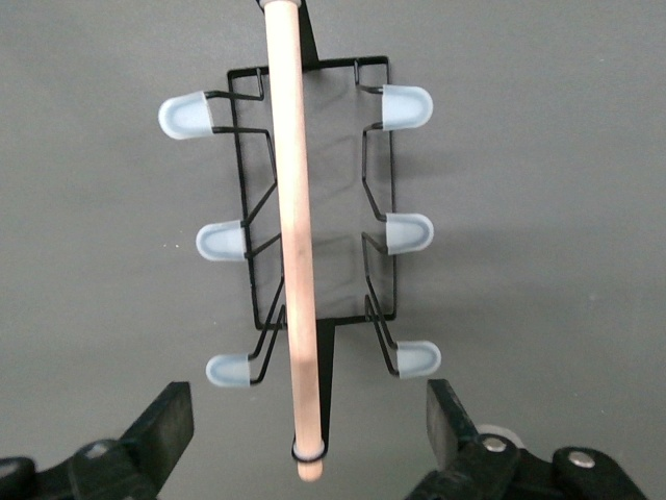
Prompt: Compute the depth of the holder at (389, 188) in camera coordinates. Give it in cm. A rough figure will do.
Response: 35 centimetres

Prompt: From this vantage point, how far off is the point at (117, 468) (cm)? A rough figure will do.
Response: 10 centimetres

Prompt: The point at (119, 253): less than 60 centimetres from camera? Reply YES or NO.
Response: YES

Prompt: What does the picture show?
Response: A black wire rack with pale blue-white tips and a light wooden rod lying along it sits on a grey surface, with black gripper fingers at the bottom edge.

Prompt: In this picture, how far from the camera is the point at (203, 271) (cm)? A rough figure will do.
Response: 37 centimetres

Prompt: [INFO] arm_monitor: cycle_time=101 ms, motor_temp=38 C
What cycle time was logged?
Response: The logged cycle time was 101 ms.

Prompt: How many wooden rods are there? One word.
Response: One

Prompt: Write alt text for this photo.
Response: A wooden rod on a black wire frame with pale rounded tips, seen from above a grey surface.

